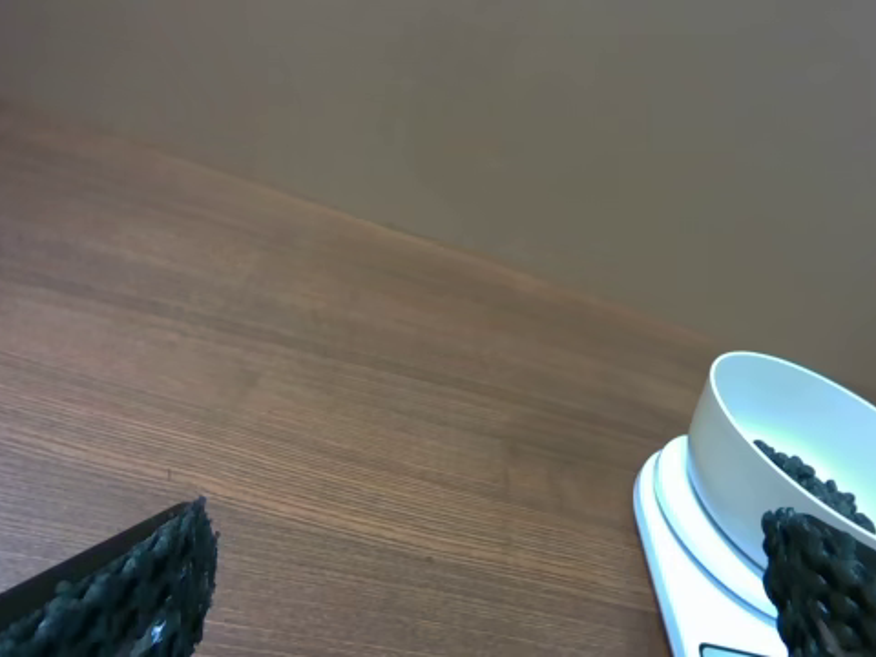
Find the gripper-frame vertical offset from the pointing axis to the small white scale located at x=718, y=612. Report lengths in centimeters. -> down by 18.7 centimeters
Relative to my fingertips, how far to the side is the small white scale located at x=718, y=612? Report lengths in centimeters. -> right by 10.9 centimeters
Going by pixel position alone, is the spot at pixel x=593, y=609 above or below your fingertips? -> below
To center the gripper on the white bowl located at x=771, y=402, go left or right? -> right
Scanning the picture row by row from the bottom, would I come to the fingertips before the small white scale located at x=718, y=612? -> no
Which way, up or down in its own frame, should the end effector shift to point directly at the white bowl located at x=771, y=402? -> down
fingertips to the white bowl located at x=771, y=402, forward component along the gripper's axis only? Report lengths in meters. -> 0.270 meters
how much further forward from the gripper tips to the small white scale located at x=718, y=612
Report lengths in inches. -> 5.3 inches
